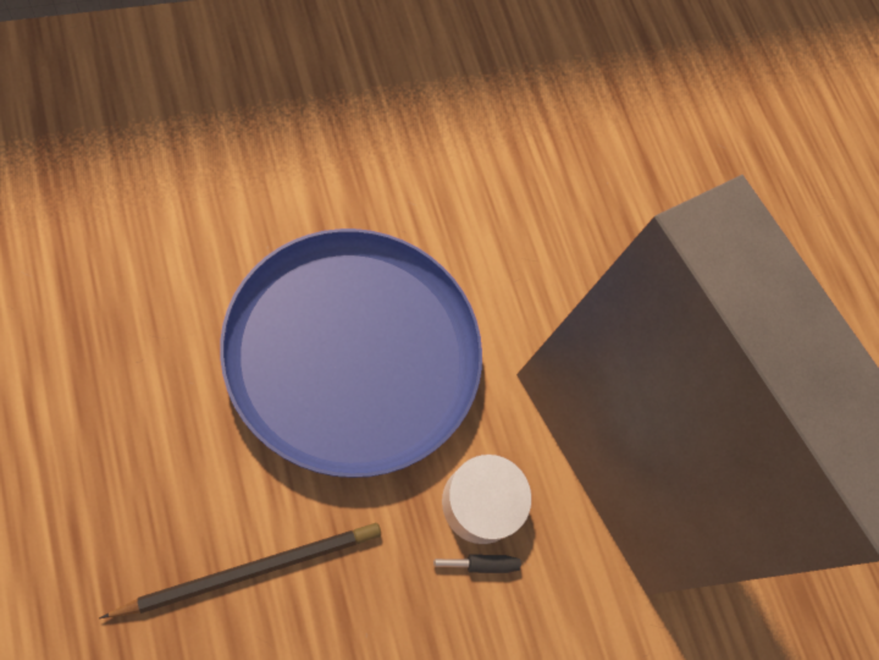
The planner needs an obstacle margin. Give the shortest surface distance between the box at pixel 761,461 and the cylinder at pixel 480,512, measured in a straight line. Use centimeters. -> 3 cm
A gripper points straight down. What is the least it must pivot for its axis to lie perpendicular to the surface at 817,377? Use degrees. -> 0 degrees
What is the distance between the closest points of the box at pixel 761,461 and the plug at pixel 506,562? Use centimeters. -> 5 cm
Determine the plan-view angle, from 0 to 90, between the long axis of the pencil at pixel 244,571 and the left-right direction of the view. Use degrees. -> 18 degrees
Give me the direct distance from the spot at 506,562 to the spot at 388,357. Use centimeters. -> 12 cm
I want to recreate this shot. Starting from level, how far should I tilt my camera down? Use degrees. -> 67 degrees
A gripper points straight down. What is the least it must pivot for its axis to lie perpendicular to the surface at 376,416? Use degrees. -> 0 degrees
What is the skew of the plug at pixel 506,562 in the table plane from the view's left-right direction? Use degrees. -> 0 degrees
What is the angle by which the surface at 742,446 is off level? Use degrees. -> 90 degrees
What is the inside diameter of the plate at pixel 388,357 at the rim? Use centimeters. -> 13 cm
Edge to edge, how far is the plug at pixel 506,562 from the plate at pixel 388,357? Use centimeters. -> 5 cm
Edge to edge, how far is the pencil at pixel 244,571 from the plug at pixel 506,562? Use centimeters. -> 3 cm
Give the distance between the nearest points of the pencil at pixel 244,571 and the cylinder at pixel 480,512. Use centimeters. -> 3 cm
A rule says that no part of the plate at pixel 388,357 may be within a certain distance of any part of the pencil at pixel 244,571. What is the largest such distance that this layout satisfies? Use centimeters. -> 2 cm
